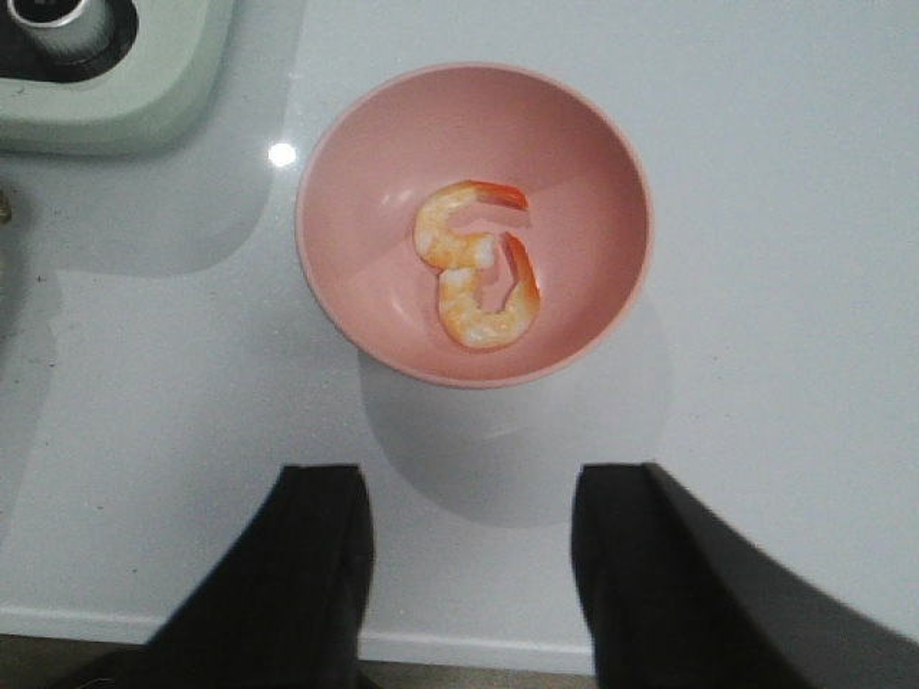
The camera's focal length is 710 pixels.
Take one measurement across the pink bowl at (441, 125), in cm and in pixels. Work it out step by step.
Actual span ≈ 13.5 cm
Edge pixels: (296, 225), (651, 225)
Span in pixels = 651 − 296 = 355 px
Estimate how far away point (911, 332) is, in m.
0.323
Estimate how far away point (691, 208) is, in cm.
33.9
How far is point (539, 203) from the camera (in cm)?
31.8
